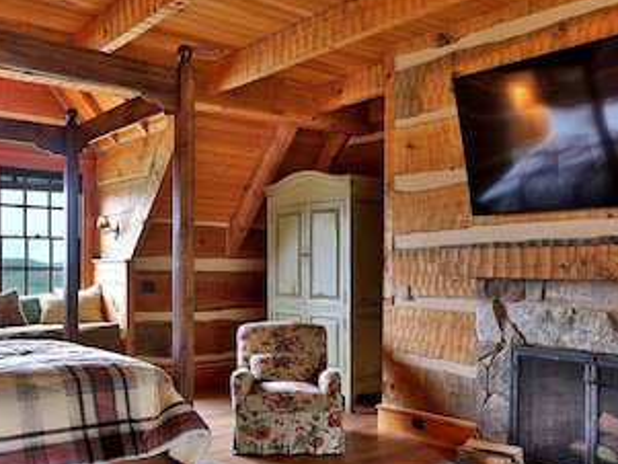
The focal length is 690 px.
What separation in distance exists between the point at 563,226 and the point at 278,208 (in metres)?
3.01

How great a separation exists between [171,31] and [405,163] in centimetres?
187

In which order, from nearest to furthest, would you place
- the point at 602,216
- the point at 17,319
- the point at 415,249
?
the point at 602,216 → the point at 415,249 → the point at 17,319

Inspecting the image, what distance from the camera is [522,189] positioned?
4.22m

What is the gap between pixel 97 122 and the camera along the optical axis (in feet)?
14.3

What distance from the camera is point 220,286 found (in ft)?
23.7

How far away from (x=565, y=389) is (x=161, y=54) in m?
3.68

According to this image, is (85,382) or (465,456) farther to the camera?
(465,456)

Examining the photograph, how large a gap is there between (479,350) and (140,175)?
147 inches

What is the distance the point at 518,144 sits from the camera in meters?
4.20

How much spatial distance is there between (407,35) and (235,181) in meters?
2.45

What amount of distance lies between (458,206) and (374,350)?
6.37ft

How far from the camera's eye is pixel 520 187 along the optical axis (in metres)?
4.23

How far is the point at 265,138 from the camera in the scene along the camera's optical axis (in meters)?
6.50

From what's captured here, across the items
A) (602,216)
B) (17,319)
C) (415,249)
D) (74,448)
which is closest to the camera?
(74,448)

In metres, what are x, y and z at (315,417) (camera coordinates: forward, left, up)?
(4.35, -0.03, -1.19)

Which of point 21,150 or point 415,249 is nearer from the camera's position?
point 415,249

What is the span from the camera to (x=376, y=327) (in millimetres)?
6076

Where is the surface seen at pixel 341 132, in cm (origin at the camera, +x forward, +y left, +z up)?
(647, -29, 91)

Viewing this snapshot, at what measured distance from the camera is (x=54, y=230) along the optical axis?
7.29 meters

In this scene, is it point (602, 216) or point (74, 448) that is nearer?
point (74, 448)

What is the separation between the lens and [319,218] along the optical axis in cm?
607

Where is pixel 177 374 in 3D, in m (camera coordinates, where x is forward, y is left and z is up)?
(3.35, 0.66, -0.71)
